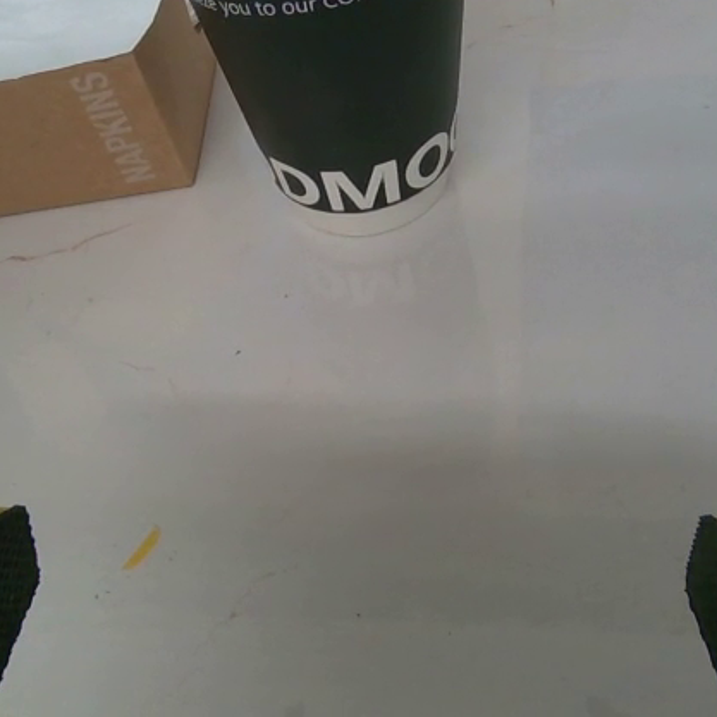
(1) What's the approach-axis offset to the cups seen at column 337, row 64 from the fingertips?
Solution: approximately 4.5 in
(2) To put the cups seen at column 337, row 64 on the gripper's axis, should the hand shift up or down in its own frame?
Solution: up
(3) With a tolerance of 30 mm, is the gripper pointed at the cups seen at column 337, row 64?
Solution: no
